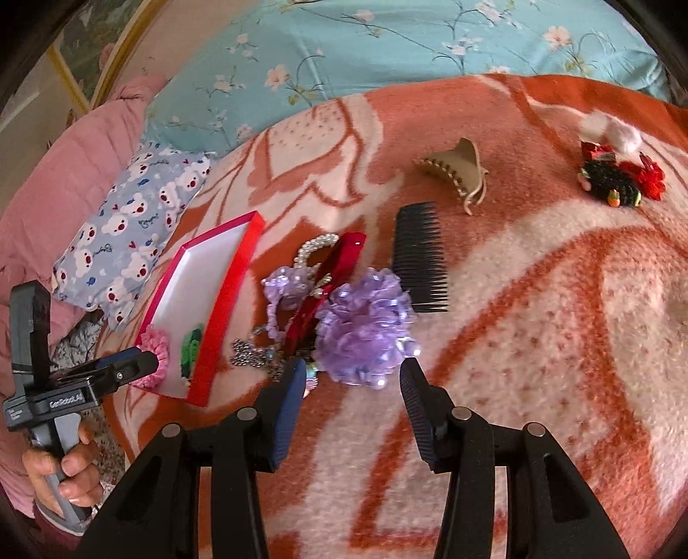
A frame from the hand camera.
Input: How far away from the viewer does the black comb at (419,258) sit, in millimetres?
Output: 211
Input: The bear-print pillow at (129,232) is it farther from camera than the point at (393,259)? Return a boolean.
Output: true
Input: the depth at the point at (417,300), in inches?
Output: 7.3
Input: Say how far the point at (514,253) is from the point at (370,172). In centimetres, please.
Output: 25.0
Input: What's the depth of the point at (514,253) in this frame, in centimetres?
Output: 17.2
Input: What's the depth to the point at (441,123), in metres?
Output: 0.317
